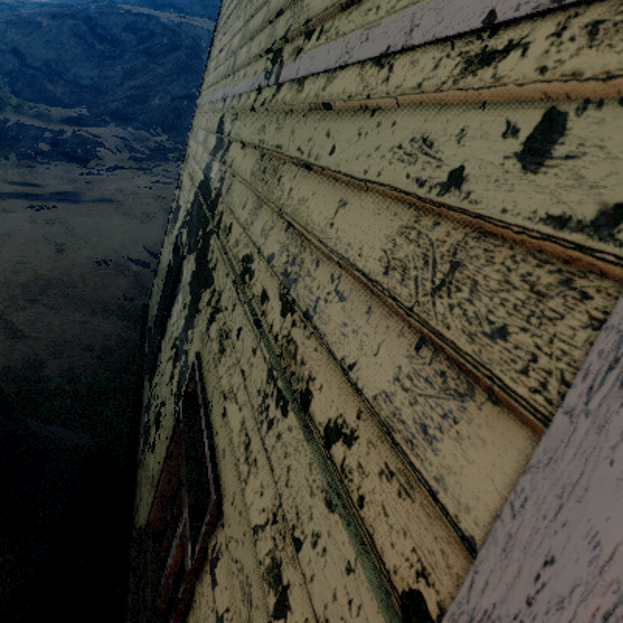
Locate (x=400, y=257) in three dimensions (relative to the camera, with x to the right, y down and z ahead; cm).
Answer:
(19, -11, 107)

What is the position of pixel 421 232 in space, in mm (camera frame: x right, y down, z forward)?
(228, -160, 1023)

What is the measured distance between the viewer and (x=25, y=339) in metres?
9.66

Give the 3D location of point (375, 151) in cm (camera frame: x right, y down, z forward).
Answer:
(17, -41, 133)

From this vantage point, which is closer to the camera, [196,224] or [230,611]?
[230,611]

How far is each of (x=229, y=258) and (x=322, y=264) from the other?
5.14 ft

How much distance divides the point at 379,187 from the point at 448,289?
17.8 inches

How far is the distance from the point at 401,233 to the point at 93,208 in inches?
705

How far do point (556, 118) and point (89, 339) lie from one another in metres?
10.9

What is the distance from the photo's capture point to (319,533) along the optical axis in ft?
3.57

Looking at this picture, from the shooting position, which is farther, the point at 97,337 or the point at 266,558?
the point at 97,337

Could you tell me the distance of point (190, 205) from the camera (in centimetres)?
631

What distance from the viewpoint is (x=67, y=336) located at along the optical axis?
33.9 feet

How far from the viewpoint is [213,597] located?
1.72m

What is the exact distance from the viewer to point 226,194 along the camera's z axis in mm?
3623

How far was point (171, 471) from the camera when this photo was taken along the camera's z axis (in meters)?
3.36

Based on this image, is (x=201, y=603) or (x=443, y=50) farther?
(x=201, y=603)

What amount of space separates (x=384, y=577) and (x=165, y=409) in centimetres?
366

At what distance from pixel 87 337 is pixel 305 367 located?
10.2 meters

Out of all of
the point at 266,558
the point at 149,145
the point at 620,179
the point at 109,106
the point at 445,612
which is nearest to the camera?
the point at 620,179

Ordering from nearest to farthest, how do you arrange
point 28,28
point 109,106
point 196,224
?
point 196,224 < point 109,106 < point 28,28

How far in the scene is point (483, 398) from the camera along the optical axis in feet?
2.42

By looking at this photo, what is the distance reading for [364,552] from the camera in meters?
0.93
